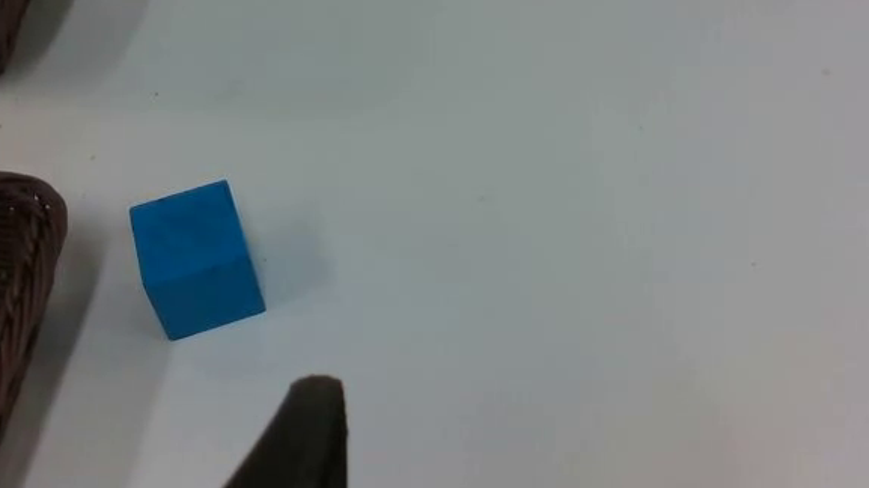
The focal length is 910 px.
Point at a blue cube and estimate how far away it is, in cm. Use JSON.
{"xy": [198, 256], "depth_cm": 41.8}
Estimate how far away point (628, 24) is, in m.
0.57
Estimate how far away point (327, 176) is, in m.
0.51
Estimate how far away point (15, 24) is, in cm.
56.3
